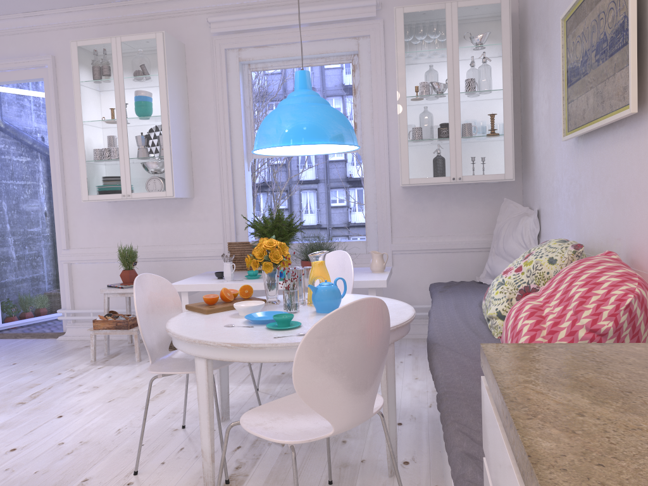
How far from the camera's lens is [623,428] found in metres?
0.68

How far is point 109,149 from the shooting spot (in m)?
4.56

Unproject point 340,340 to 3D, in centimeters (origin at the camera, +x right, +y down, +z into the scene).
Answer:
(5, 28, 163)

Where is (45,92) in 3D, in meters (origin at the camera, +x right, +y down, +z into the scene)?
(-2.53, -1.37, 5.10)

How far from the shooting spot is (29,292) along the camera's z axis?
5.84 metres

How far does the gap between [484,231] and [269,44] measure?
235 centimetres

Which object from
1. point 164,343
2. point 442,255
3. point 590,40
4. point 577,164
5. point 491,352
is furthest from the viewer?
point 442,255

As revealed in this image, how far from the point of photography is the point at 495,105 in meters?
4.04

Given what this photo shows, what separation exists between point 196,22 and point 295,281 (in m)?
2.98

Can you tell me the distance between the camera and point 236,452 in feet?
8.52

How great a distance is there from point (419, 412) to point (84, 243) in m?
3.53

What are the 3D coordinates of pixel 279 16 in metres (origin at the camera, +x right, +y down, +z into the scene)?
(-0.36, -1.84, 4.56)

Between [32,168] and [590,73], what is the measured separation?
5438mm

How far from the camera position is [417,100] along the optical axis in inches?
162

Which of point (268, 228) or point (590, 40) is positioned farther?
point (268, 228)

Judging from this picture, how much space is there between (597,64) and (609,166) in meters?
0.43

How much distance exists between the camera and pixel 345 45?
461 cm

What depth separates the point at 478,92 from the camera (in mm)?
4051

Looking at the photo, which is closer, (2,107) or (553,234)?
(553,234)

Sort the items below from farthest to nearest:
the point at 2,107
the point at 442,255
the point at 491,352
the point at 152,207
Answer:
the point at 2,107, the point at 152,207, the point at 442,255, the point at 491,352

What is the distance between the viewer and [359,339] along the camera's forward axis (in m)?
1.67

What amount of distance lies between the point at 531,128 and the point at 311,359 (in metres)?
3.06

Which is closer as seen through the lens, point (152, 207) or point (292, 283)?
point (292, 283)
